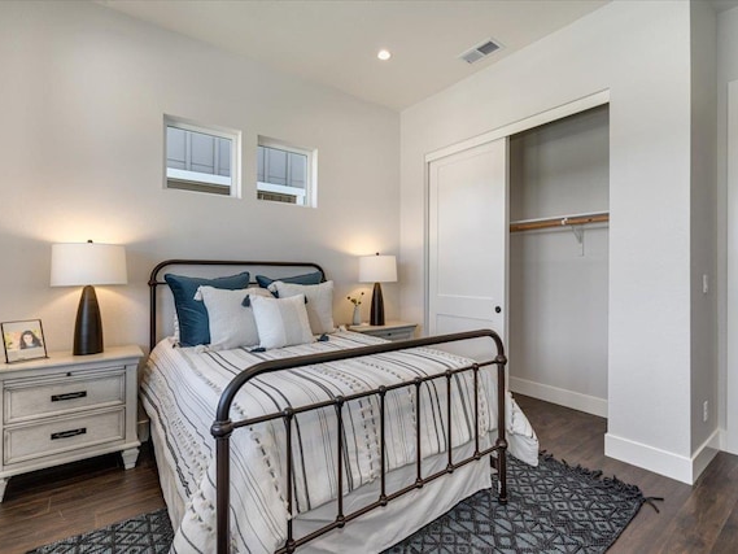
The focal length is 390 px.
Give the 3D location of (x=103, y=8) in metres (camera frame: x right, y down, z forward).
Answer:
(-1.79, -1.81, 2.73)

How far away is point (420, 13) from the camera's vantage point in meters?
2.66

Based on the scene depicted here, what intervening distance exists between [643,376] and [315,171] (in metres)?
3.03

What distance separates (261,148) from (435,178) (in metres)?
1.67

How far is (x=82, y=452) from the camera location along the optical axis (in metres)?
2.30

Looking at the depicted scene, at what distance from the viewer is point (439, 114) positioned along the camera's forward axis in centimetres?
382

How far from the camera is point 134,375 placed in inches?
96.1

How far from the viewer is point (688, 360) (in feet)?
7.11

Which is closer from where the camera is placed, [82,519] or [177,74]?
[82,519]

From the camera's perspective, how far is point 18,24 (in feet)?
8.15

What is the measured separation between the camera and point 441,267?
12.6 feet

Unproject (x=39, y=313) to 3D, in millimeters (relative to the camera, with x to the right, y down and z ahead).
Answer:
(-2045, 226, 2536)

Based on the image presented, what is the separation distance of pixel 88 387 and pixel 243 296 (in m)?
0.97

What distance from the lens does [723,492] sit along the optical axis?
79.5 inches

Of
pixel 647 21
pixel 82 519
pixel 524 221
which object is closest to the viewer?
pixel 82 519

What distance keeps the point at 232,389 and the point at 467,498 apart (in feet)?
4.81

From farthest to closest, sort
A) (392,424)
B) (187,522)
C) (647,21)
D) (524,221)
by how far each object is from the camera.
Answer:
(524,221)
(647,21)
(392,424)
(187,522)

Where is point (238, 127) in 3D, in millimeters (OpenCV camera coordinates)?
(-1067, -1223, 3265)

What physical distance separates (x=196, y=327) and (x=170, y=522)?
107 centimetres

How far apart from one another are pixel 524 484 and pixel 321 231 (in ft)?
8.48

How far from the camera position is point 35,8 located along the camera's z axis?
2.53m
